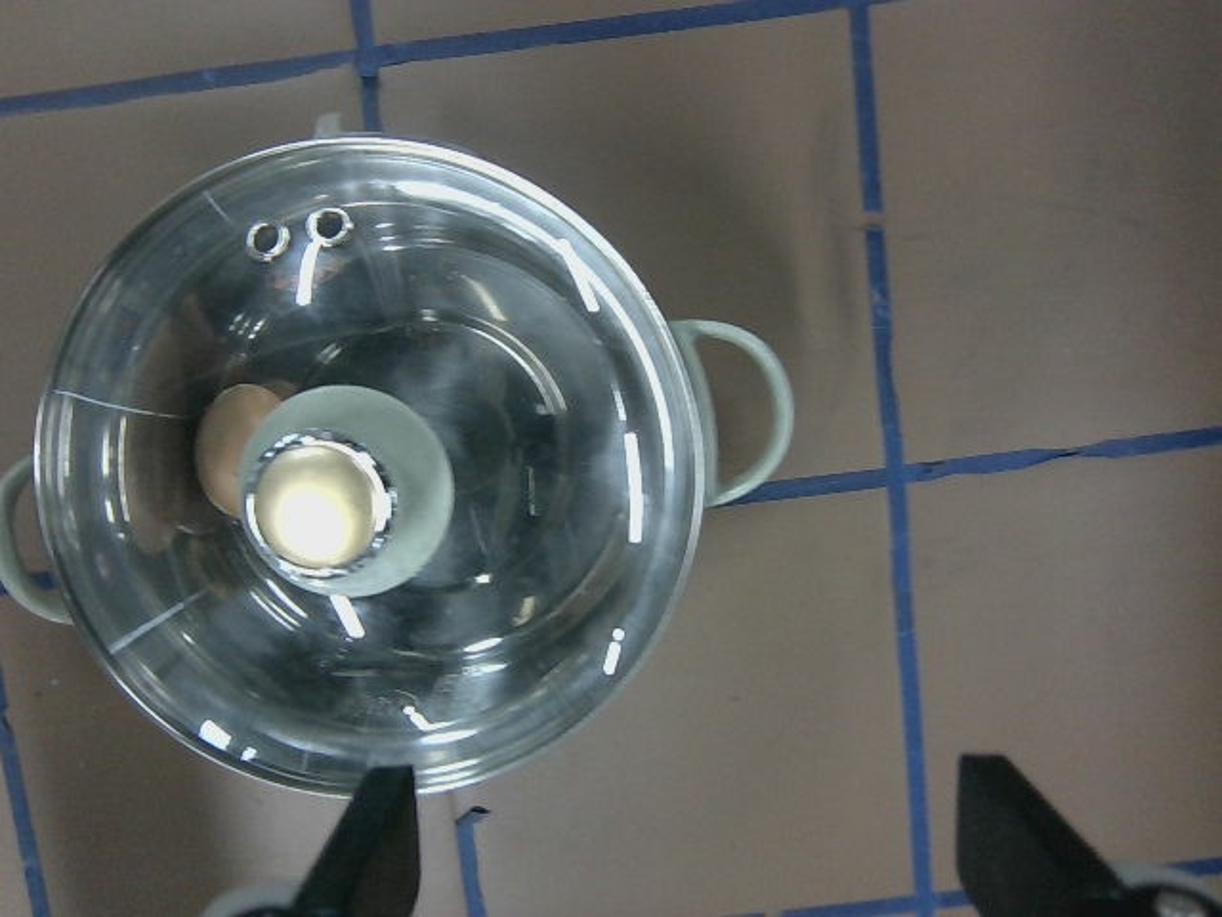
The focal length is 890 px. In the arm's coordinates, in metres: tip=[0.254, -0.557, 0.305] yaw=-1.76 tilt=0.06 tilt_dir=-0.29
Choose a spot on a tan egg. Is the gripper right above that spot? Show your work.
Tan egg: pixel (239, 409)
Where the gripper would land: (645, 586)
Error right in the picture ≈ -0.170 m
Error up in the picture ≈ 0.071 m
Picture right, in the arm's axes = (cos(yaw), sin(yaw)) = (cos(-1.76), sin(-1.76)) = (-0.188, -0.982)
Picture up, in the arm's axes = (-sin(yaw), cos(yaw)) = (0.982, -0.188)
Move = error right · picture right + error up · picture up = -0.170 · (-0.188, -0.982) + 0.071 · (0.982, -0.188) = (0.102, 0.154) m
Target = tip + move = (0.254, -0.557) + (0.102, 0.154) = (0.356, -0.403) m
Distance to move = √(0.102² + 0.154²) = 0.185 m
Lined up (within 0.02 m)? 0.185 ≥ 0.02, so no
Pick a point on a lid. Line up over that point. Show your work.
Lid: pixel (405, 272)
Where the gripper would land: (645, 586)
Error right in the picture ≈ -0.100 m
Error up in the picture ≈ 0.130 m
Picture right, in the arm's axes = (cos(yaw), sin(yaw)) = (cos(-1.76), sin(-1.76)) = (-0.188, -0.982)
Picture up, in the arm's axes = (-sin(yaw), cos(yaw)) = (0.982, -0.188)
Move = error right · picture right + error up · picture up = -0.100 · (-0.188, -0.982) + 0.130 · (0.982, -0.188) = (0.146, 0.074) m
Target = tip + move = (0.254, -0.557) + (0.146, 0.074) = (0.400, -0.483) m
Distance to move = √(0.146² + 0.074²) = 0.164 m
Lined up to begin with (within 0.02 m)? 0.164 ≥ 0.02, so no
